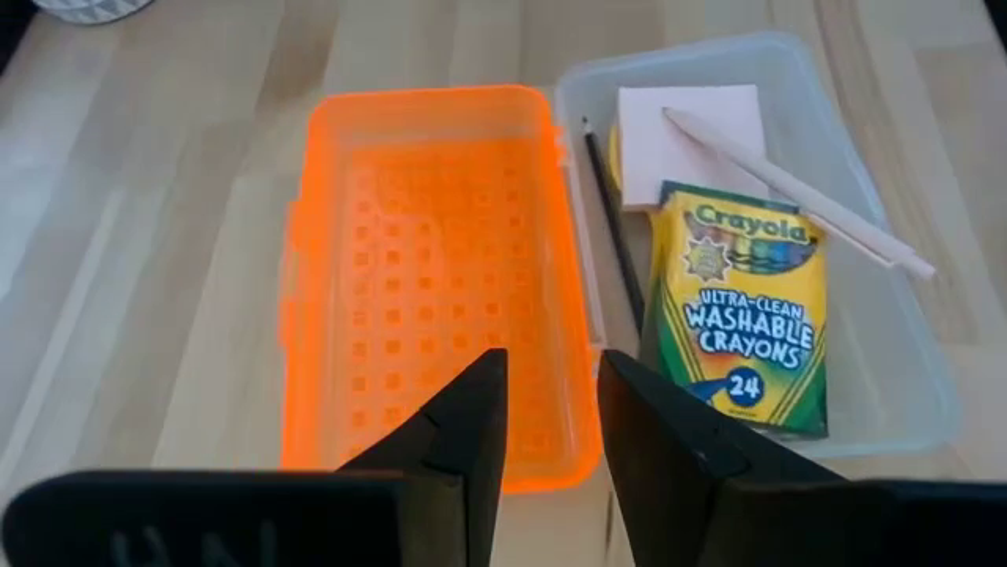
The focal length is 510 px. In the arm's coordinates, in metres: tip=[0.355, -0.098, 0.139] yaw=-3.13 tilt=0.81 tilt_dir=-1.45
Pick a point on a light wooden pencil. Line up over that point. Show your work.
Light wooden pencil: pixel (803, 199)
Going straight down, the gripper lands at: (568, 465)
Gap right in the image ≈ 0.113 m
Gap up in the image ≈ 0.107 m
Image right, in the arm's axes = (cos(yaw), sin(yaw)) = (cos(-3.13), sin(-3.13)) = (-1.000, -0.012)
Image up, in the arm's axes = (-sin(yaw), cos(yaw)) = (0.012, -1.000)
Move = gap right · image right + gap up · image up = 0.113 · (-1.000, -0.012) + 0.107 · (0.012, -1.000) = (-0.112, -0.108) m
New position = tip + move = (0.355, -0.098) + (-0.112, -0.108) = (0.243, -0.206) m
Distance to move = √((-0.112)² + (-0.108)²) = 0.156 m
Lined up before moving (within 0.02 m)? 0.156 ≥ 0.02, so no
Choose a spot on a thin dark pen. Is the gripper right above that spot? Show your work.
Thin dark pen: pixel (616, 235)
Going straight down, the gripper lands at: (568, 465)
Gap right in the image ≈ 0.032 m
Gap up in the image ≈ 0.114 m
Image right, in the arm's axes = (cos(yaw), sin(yaw)) = (cos(-3.13), sin(-3.13)) = (-1.000, -0.012)
Image up, in the arm's axes = (-sin(yaw), cos(yaw)) = (0.012, -1.000)
Move = gap right · image right + gap up · image up = 0.032 · (-1.000, -0.012) + 0.114 · (0.012, -1.000) = (-0.031, -0.114) m
New position = tip + move = (0.355, -0.098) + (-0.031, -0.114) = (0.324, -0.212) m
Distance to move = √((-0.031)² + (-0.114)²) = 0.118 m
Lined up (within 0.02 m)? 0.118 ≥ 0.02, so no
